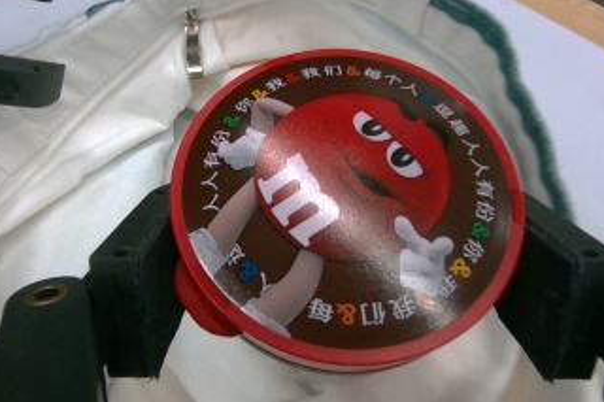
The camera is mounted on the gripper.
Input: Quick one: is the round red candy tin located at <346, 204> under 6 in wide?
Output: yep
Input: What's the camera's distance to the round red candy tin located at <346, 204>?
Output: Roughly 7.8 cm from the viewpoint.
